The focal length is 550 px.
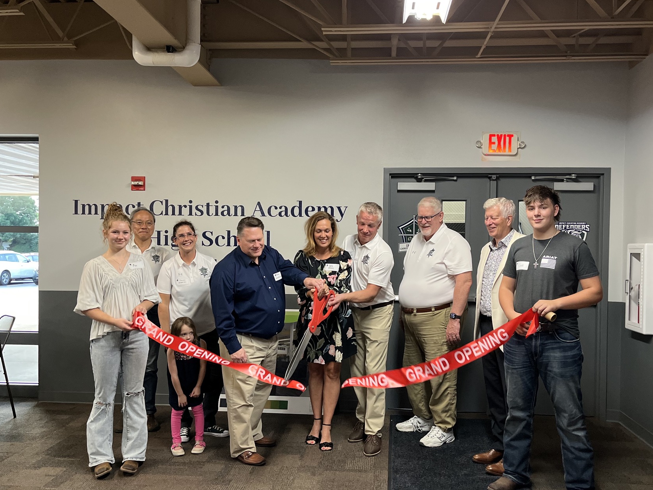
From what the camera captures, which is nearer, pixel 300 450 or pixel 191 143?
pixel 300 450

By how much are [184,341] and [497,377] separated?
223 centimetres

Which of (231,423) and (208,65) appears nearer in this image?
(231,423)

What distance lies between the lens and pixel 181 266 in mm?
4214

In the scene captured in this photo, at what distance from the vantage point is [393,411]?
4948 mm

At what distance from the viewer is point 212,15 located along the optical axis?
5117 millimetres

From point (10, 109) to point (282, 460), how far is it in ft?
13.6

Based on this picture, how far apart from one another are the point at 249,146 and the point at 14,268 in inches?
105

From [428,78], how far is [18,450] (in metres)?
4.43

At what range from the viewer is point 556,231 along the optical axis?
3.18 meters

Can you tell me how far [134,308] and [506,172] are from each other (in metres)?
3.33

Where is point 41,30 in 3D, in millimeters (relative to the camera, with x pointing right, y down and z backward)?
(-2739, -2063, -5348)

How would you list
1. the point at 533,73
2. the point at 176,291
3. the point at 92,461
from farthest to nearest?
1. the point at 533,73
2. the point at 176,291
3. the point at 92,461

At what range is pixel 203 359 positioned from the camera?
3.78 m

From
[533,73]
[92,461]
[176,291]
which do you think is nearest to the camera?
[92,461]

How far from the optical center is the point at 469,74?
4953mm

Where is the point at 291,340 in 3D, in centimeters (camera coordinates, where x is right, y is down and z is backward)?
(-31, 83, -479)

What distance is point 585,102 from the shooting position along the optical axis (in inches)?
192

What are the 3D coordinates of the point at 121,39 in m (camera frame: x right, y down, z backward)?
(-1.91, -1.92, -5.18)

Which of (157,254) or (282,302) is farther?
(157,254)

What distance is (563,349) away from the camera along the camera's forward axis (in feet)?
10.1

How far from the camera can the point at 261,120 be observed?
510 centimetres

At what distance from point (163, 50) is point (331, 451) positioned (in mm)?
3300
